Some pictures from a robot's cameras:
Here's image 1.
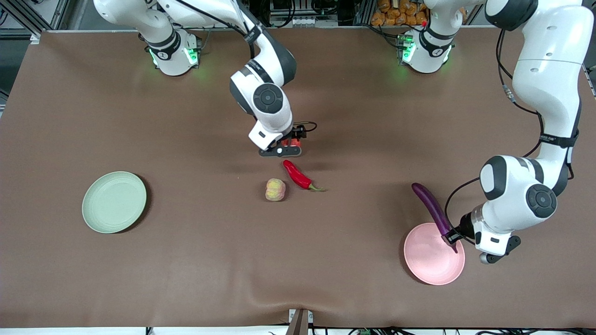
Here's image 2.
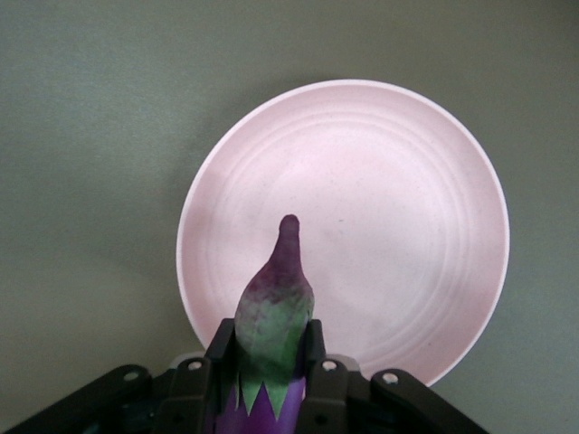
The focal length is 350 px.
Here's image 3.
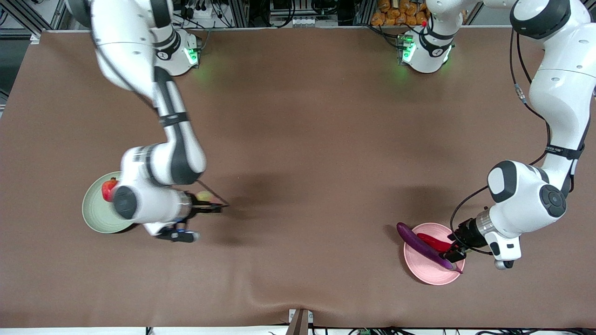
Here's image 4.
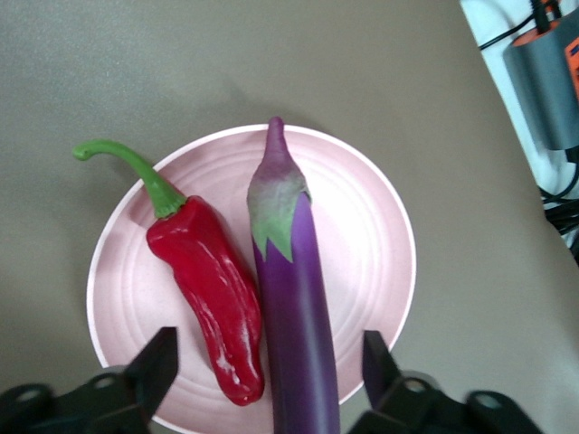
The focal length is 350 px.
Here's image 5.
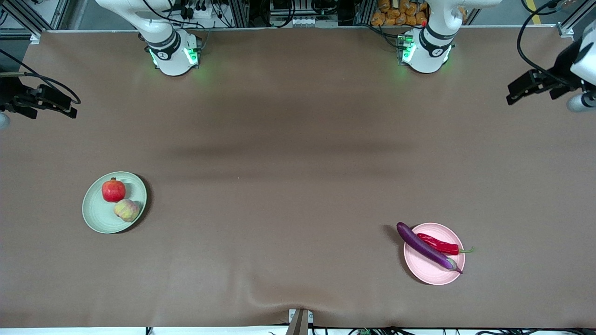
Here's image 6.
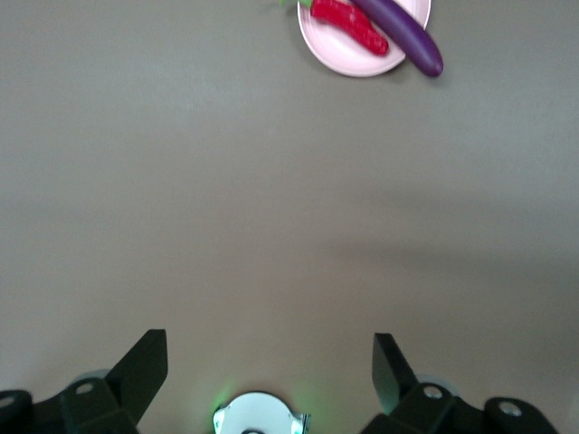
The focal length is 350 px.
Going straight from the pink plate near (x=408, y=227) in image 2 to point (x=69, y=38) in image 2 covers 230 millimeters.
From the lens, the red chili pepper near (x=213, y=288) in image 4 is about 185 millimeters away.
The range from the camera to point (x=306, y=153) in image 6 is 603 millimeters.
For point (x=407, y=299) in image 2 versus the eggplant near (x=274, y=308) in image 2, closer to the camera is the eggplant near (x=274, y=308) in image 2.
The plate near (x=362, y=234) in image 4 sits 243 millimeters from the camera.
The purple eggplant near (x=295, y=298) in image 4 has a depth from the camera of 185 millimeters.
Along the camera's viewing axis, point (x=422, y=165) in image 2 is 222 millimeters out.
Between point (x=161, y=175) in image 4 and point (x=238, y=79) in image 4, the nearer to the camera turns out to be point (x=161, y=175) in image 4.
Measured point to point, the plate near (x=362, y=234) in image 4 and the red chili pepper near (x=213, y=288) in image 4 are 110 millimeters apart.
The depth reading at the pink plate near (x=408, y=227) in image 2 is 229 millimeters.
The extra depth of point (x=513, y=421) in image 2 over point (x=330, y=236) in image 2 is 44 millimeters.
